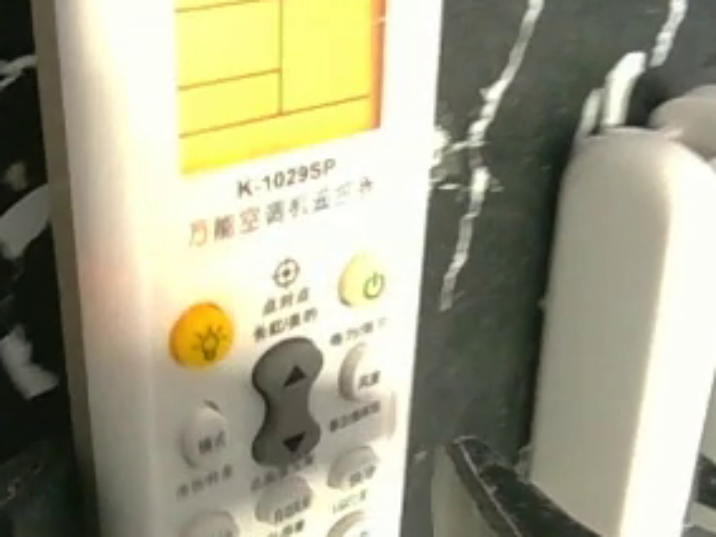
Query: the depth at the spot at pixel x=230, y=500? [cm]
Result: 14.0 cm
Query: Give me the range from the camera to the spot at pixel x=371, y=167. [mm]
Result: 136 mm
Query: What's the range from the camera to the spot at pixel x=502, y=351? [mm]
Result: 208 mm
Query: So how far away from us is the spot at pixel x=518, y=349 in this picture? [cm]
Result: 21.1 cm
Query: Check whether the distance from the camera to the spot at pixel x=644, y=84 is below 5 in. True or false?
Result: False
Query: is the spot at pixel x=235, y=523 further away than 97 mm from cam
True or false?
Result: True
